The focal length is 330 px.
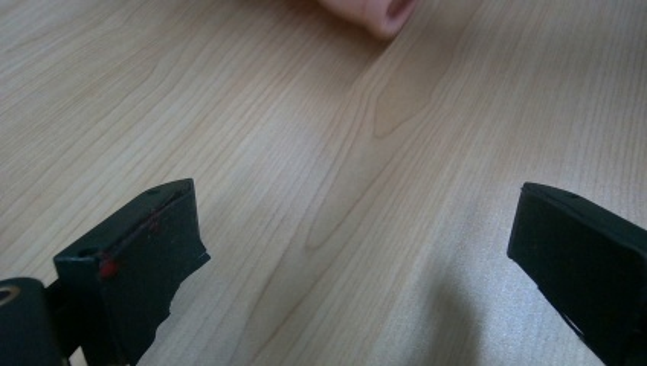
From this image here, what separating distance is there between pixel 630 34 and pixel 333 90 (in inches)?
6.19

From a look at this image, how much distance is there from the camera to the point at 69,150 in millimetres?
157

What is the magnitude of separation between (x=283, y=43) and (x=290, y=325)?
14.7 cm

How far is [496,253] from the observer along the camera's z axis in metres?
0.12

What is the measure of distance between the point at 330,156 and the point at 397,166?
0.095ft

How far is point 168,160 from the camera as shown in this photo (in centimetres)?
14.9

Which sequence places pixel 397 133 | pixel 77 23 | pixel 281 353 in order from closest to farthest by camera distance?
pixel 281 353, pixel 397 133, pixel 77 23

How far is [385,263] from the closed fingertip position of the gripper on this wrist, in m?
0.03

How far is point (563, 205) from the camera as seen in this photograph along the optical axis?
7.4cm

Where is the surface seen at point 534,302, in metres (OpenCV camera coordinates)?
(0.071, 0.040, 0.110)

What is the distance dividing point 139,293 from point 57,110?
0.517ft

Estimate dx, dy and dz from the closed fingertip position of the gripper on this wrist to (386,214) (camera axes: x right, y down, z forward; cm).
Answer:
(1.5, 0.5, 1.6)

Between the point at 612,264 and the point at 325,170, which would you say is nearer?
the point at 612,264

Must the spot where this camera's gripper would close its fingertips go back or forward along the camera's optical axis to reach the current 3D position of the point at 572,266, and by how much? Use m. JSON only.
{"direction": "back", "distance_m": 0.042}

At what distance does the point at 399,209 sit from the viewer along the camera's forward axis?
0.13 meters

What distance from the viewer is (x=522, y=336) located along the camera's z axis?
0.10 meters

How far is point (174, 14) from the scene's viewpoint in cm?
20.7

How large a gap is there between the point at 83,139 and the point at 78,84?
42mm

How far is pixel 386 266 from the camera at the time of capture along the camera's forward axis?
119 mm

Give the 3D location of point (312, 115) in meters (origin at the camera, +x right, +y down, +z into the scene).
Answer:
(-0.005, -0.032, 0.157)

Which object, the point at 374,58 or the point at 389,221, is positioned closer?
the point at 389,221

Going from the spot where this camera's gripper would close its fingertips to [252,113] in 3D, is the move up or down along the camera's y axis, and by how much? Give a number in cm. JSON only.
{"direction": "up", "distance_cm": 4.1}

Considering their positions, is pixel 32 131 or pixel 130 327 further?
pixel 32 131

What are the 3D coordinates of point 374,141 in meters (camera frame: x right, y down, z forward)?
(0.023, -0.019, 0.147)

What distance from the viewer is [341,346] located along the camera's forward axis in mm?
107

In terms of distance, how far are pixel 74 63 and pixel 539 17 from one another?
0.27m

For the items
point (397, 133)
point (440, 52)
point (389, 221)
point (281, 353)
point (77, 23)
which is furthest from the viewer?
point (77, 23)
